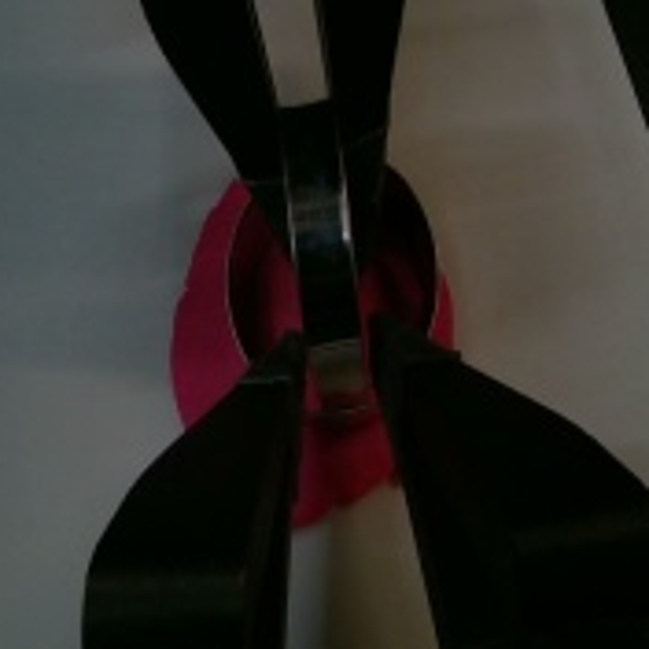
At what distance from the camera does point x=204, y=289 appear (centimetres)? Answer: Roughly 15.7 cm.
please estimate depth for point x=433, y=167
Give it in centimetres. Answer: Close to 17.5 cm.
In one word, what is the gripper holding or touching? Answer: Cutter
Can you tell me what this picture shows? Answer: Black gripper fingers are around the handle of a round metal cutter over a flat, pinkish-red piece of what looks like dough on a pale surface.
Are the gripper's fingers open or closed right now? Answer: The fingers are mostly closed, with a gap left between them.
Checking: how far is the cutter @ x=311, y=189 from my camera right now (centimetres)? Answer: 12.3 cm or so.
